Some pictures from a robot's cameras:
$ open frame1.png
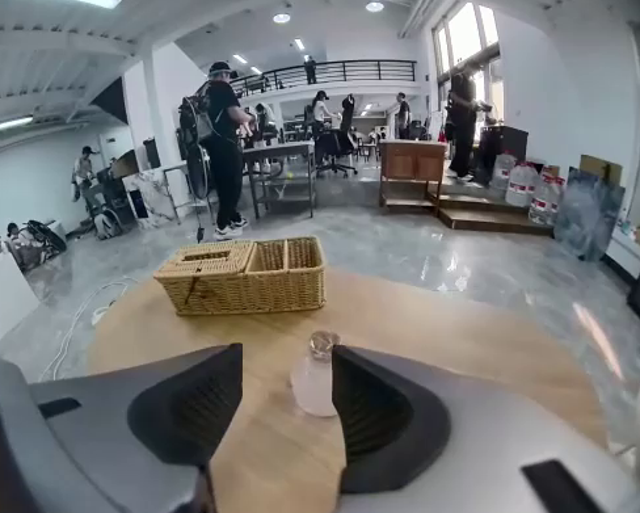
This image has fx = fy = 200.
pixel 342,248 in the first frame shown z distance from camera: 1.57 m
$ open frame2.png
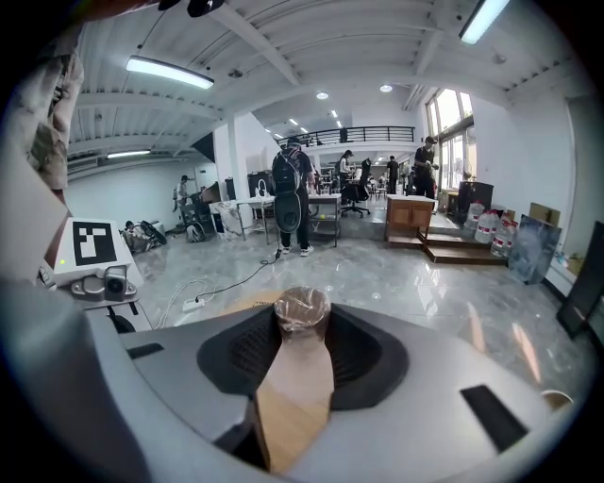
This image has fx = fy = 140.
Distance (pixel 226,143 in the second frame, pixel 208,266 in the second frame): 3.28 m
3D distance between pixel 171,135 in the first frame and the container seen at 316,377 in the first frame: 3.46 m
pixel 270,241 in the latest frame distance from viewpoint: 2.65 m
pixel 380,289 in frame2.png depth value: 1.29 m
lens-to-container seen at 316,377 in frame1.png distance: 0.19 m
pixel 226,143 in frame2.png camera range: 3.14 m
